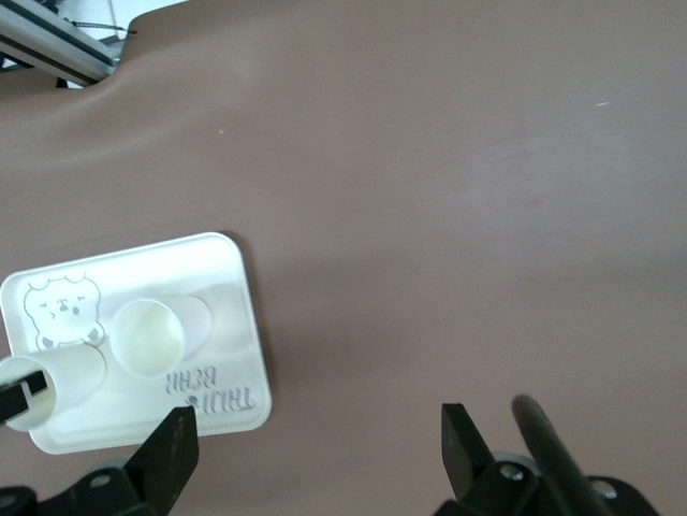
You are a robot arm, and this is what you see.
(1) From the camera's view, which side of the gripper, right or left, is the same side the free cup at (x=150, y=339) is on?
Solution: Left.
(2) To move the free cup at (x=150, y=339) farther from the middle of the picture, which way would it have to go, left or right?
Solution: Left.
